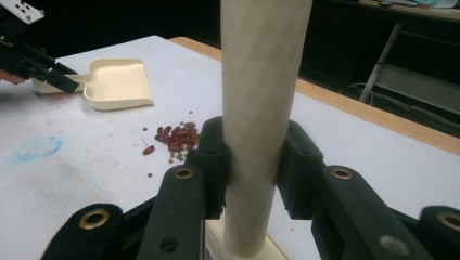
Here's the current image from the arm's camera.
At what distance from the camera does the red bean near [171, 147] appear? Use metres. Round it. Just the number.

0.32

